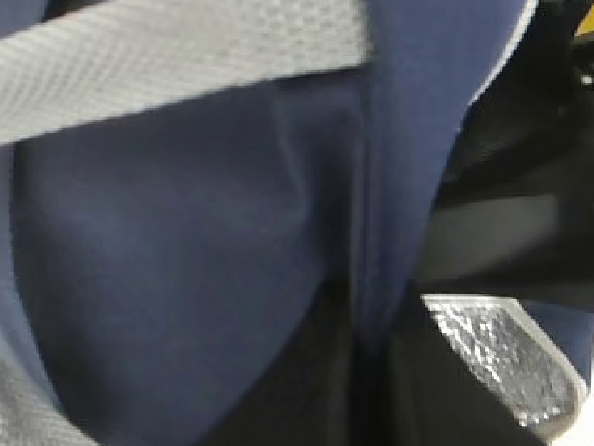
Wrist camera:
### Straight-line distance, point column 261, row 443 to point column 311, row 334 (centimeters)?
2.6

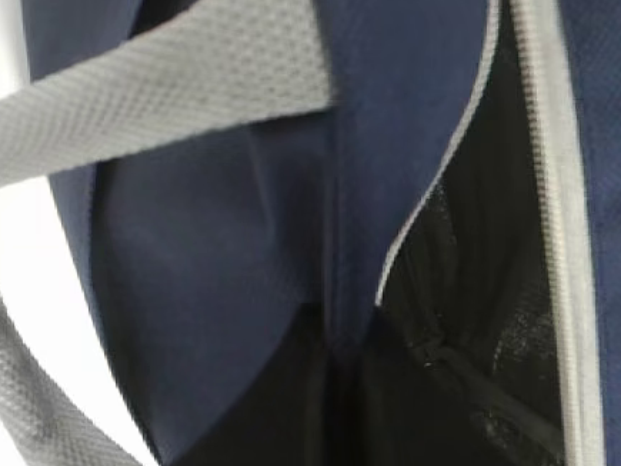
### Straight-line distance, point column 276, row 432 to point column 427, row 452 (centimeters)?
1.7

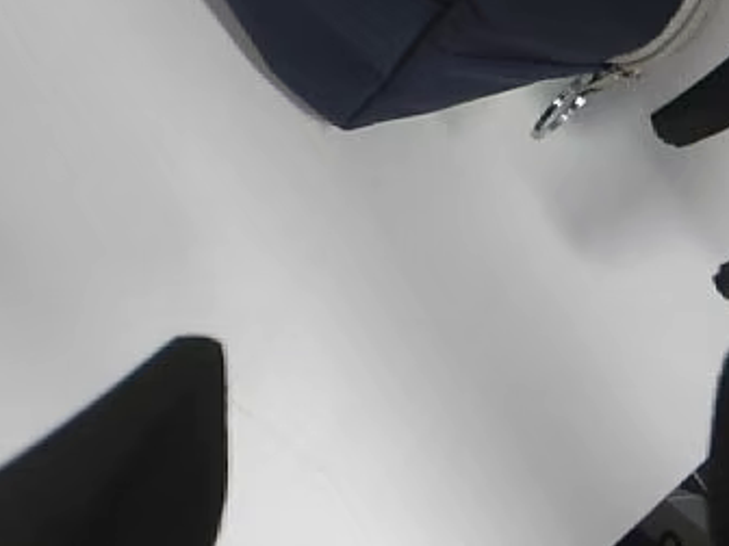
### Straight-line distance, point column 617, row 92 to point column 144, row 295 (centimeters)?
18.1

